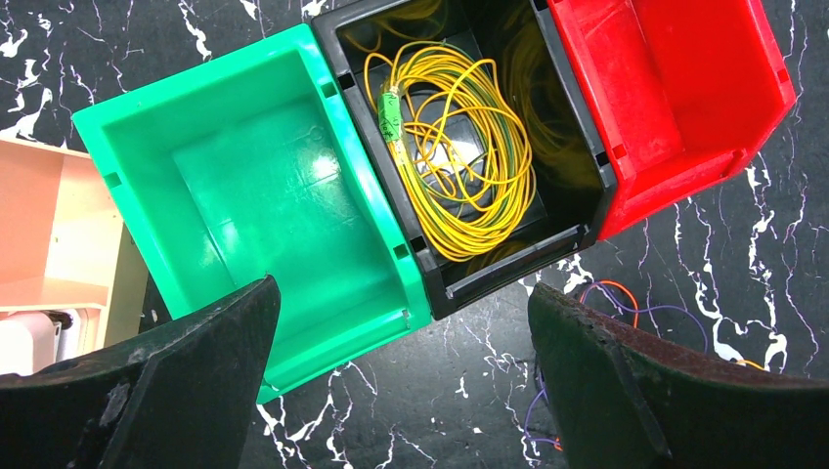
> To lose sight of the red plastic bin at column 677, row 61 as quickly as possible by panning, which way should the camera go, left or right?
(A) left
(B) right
(A)
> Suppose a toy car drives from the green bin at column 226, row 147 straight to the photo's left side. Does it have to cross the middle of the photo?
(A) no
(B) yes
(A)
